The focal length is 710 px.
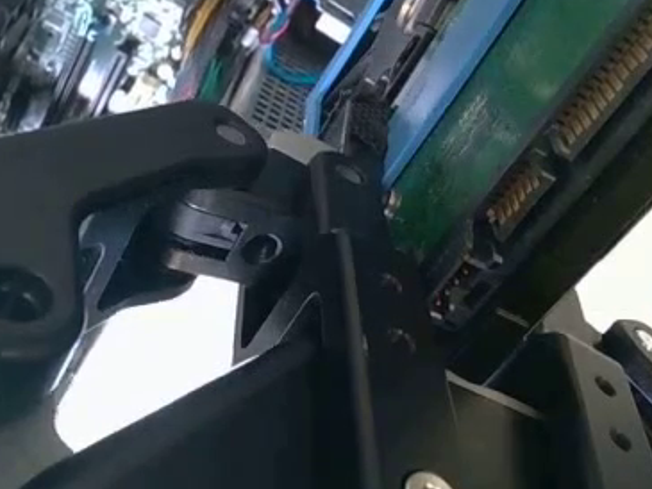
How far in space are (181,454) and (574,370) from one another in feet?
0.175

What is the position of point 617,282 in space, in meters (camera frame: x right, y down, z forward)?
(0.222, 0.029, 0.526)

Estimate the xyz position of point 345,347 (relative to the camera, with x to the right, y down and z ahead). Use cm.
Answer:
(0.2, 1.1, 7.9)

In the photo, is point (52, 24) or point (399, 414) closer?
point (399, 414)

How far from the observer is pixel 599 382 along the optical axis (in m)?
0.094

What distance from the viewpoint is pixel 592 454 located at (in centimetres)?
8.1

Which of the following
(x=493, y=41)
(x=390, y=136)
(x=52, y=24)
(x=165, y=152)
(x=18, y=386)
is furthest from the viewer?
(x=52, y=24)

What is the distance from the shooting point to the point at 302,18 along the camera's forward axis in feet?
1.047

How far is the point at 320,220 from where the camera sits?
100mm

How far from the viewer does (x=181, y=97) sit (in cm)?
35.3

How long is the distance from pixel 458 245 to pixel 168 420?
0.174ft

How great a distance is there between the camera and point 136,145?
94 mm

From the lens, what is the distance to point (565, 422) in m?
0.089

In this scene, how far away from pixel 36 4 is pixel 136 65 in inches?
2.46

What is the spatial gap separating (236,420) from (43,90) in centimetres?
41.3

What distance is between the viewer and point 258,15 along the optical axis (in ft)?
1.277

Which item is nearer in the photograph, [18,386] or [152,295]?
[18,386]

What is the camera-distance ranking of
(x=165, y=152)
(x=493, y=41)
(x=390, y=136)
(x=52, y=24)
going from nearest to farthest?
(x=165, y=152), (x=493, y=41), (x=390, y=136), (x=52, y=24)

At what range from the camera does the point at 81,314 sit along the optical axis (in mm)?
70

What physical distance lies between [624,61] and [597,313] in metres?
0.495

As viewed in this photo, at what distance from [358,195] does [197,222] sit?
0.024 m

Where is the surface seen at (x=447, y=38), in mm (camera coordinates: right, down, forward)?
(24, -41, 135)

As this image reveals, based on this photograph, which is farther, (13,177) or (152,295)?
(152,295)
